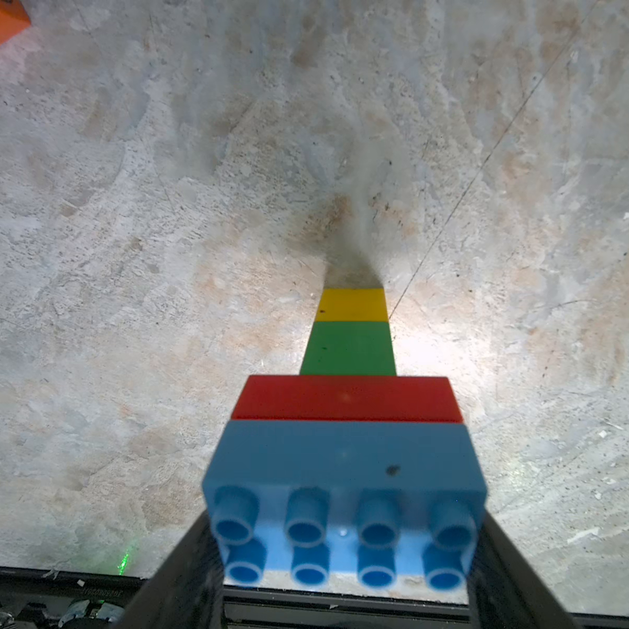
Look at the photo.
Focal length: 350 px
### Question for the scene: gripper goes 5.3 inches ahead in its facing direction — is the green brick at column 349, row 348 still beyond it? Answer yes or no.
No.

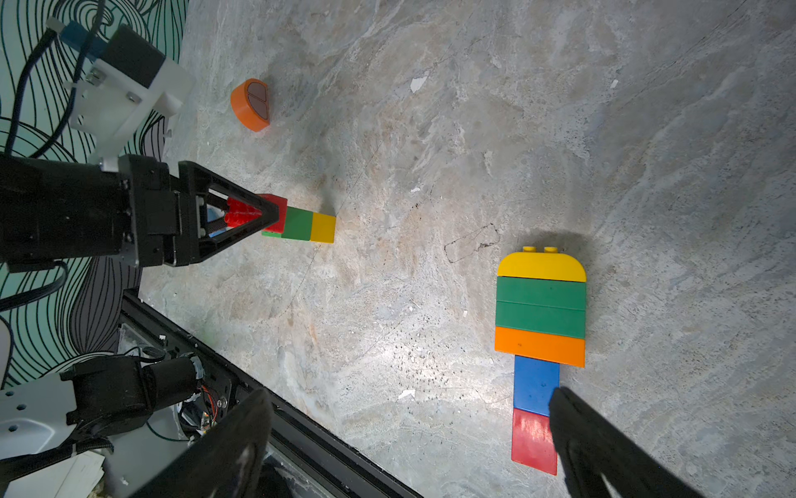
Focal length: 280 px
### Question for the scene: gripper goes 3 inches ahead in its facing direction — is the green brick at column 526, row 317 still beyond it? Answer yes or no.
Yes.

